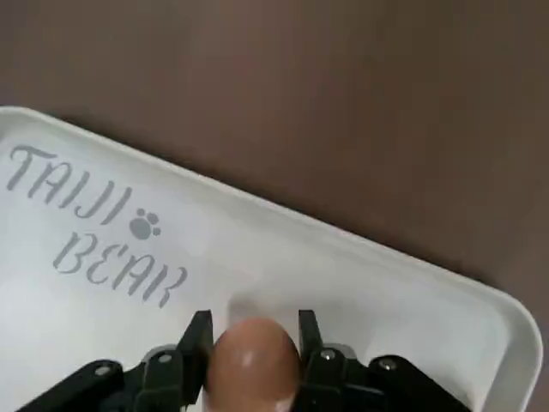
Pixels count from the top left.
depth of pixel (452, 153) Looks like 0.177 metres.
Please report the distance between the lens and the tray @ (283, 257). Estimated at 0.172 metres.
what's the real distance pixel (270, 252) to the tray @ (283, 257) Roughly 0.007 metres.
If I drew a straight line from pixel (287, 98) to pixel (452, 153), how long would it be? Best guess: 0.093 metres.
I'd like to know the distance between pixel (18, 270) and pixel (380, 161). I get 0.195 metres.
I'd like the distance from the camera to pixel (375, 249). Close to 0.167 metres.
From where this photo was taken, how far away is pixel (18, 270)? 0.168 metres from the camera.
